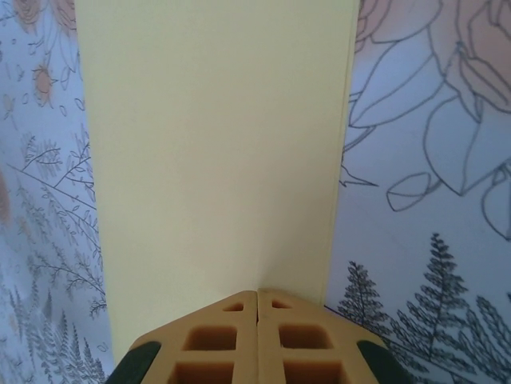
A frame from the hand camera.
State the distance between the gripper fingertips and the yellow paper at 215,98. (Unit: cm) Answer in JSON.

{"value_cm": 6.2}

